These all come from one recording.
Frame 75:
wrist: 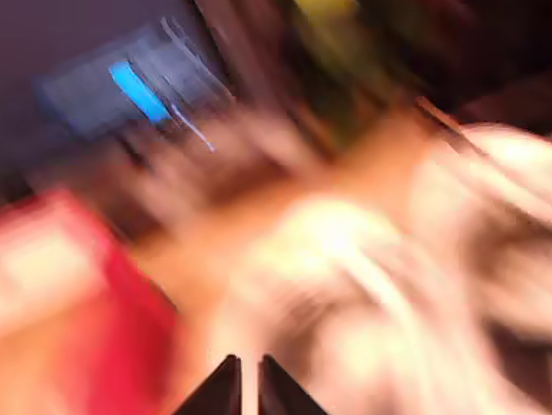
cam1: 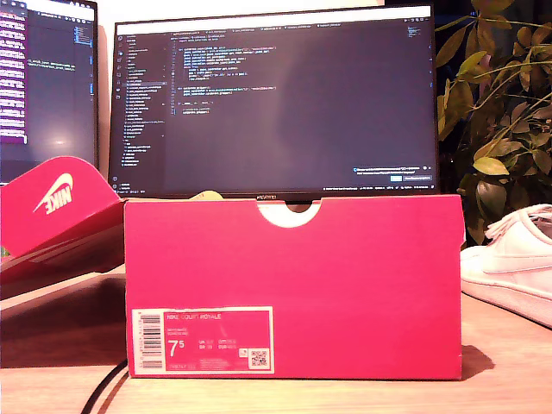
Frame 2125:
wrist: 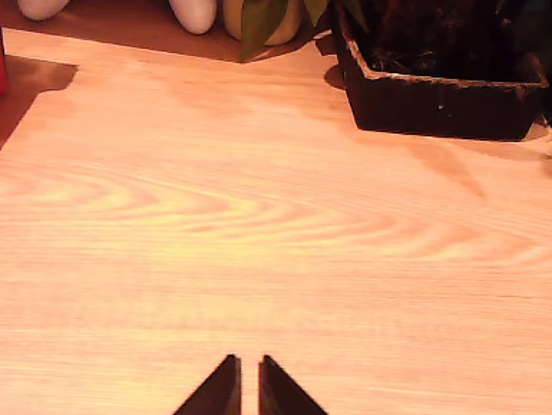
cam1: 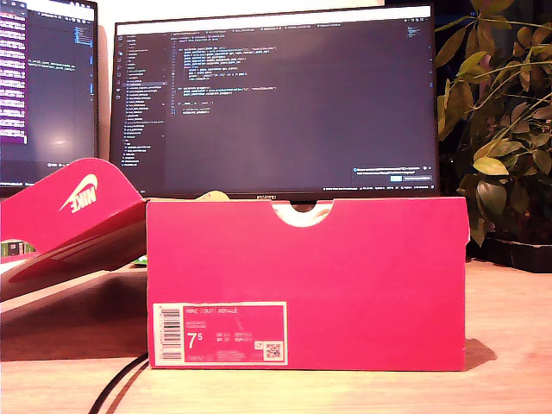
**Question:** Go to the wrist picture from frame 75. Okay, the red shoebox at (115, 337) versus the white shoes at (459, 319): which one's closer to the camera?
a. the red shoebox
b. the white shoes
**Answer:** b

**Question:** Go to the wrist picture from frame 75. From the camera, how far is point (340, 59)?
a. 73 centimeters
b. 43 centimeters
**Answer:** b

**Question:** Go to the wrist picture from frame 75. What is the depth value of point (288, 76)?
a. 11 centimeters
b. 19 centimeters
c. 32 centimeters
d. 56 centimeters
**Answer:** d

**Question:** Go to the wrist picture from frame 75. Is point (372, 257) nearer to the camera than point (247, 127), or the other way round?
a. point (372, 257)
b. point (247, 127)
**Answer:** a

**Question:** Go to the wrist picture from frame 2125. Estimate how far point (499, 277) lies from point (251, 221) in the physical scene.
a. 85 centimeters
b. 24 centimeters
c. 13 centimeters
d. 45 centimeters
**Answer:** c

